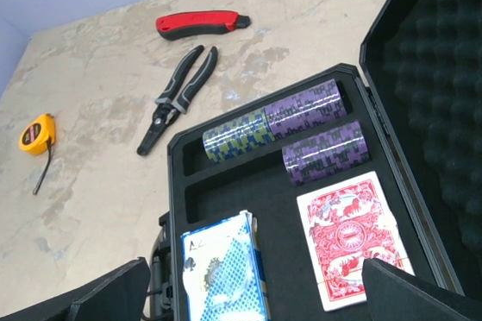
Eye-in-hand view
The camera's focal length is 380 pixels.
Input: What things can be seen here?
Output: There is an open black case with poker chips and two decks of cards, a yellow tape measure, black pruning shears and a red-handled tool.
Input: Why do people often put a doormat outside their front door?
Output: It lets people wipe dirt and water off their shoes before going inside.
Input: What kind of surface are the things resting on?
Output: A beige, stone-patterned surface
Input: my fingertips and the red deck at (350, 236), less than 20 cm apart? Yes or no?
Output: Yes
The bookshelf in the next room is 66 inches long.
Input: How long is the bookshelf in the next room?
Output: The bookshelf is 66 inches long.
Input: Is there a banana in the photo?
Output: No, there isn't.
